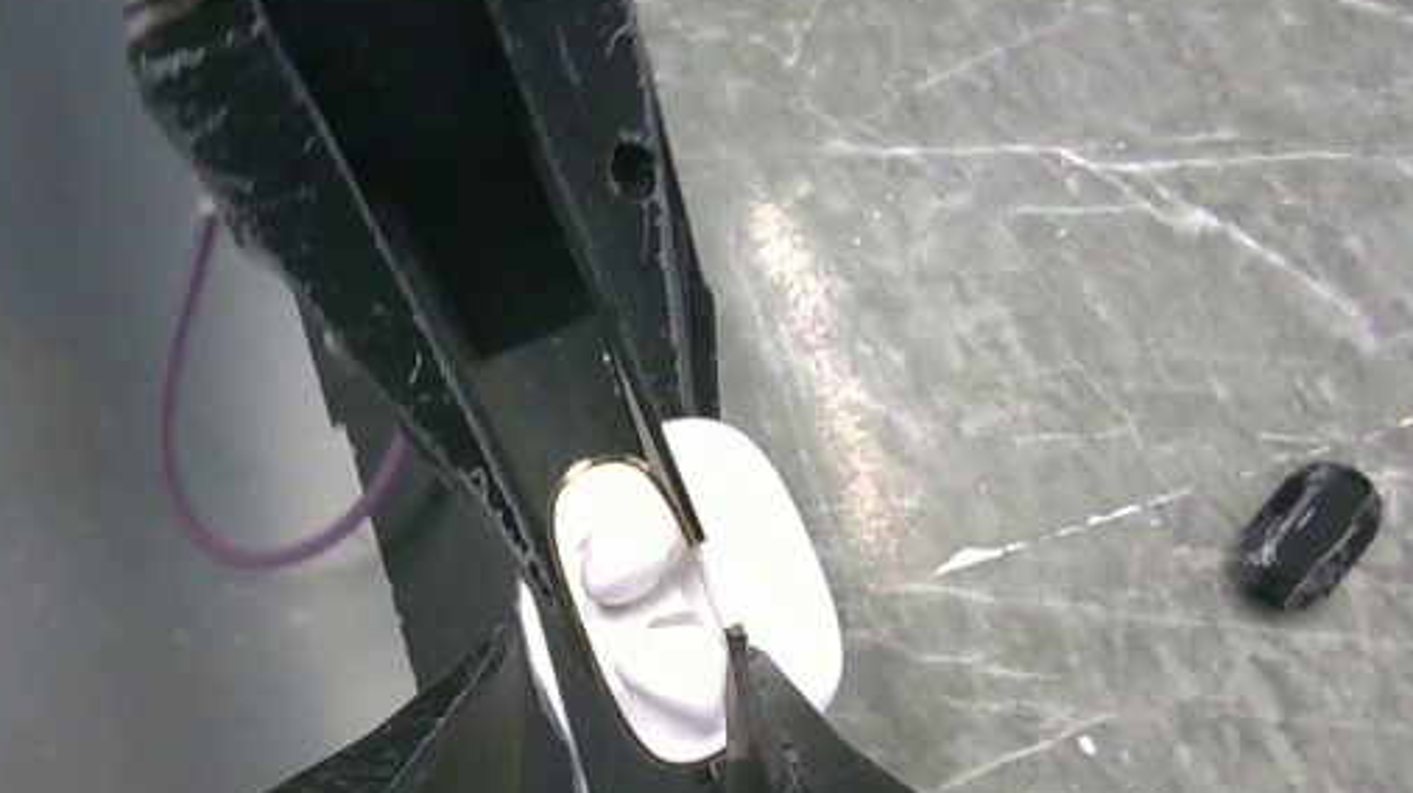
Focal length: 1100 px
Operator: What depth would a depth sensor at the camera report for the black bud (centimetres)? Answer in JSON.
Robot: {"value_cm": 42.7}
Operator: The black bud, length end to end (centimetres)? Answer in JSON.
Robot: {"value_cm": 6.7}
